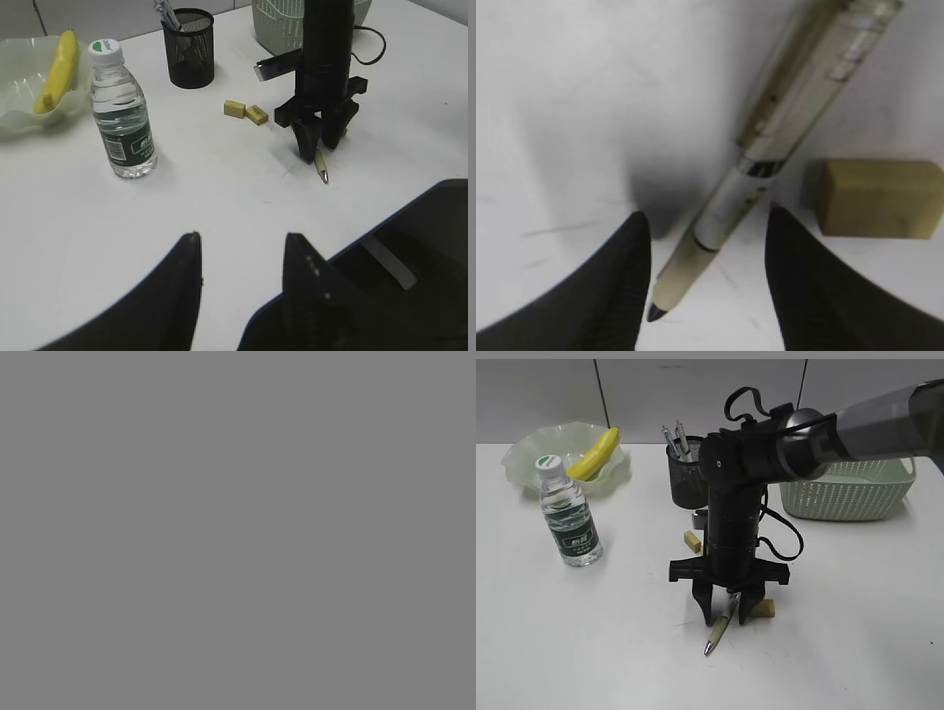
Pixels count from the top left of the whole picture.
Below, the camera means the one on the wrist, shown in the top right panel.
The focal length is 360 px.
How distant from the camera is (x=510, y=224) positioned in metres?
0.126

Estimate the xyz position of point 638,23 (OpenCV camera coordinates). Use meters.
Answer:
(-0.017, -0.036, 0.084)

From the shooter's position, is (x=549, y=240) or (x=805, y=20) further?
(x=549, y=240)

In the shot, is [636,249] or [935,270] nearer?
[636,249]

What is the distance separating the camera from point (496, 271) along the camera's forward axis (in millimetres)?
141

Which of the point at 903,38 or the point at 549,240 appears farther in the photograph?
the point at 549,240

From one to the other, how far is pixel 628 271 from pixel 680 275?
0.039 meters

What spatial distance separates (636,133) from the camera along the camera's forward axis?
0.103m

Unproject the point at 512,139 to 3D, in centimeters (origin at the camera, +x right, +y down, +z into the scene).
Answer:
(-5.6, -1.0, 10.4)

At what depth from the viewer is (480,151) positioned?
107 millimetres

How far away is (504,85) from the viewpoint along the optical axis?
3.70 inches

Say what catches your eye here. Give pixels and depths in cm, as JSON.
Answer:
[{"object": "pen", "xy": [798, 80], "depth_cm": 8.6}]

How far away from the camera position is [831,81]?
8.6 centimetres

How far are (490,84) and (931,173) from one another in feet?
0.400

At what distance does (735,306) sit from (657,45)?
11.2 centimetres

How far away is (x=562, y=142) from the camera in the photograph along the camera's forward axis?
0.105m

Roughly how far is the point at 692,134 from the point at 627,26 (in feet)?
0.108

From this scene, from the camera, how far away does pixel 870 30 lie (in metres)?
0.079
